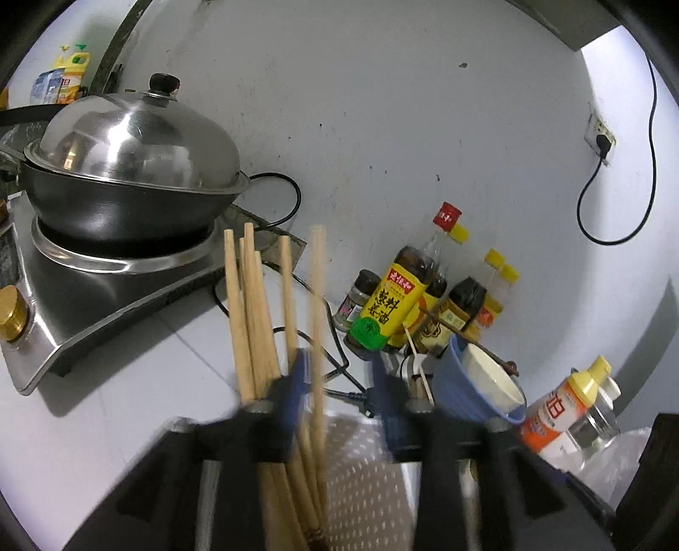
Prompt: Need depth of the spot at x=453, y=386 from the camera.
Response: ~10.9 in

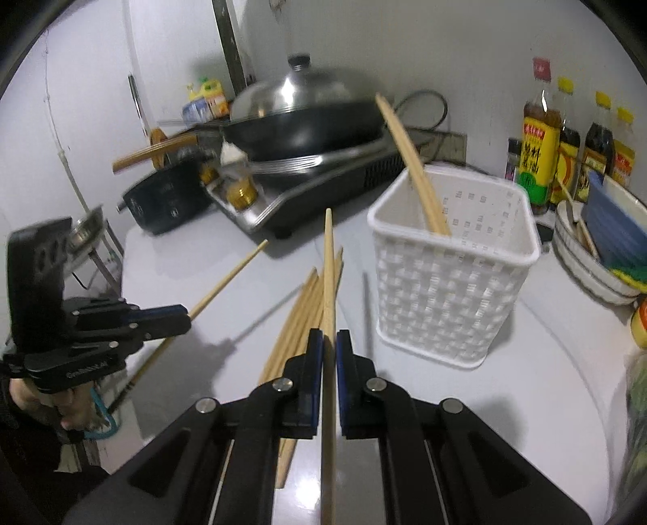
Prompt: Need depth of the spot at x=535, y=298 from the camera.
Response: ~7.6 in

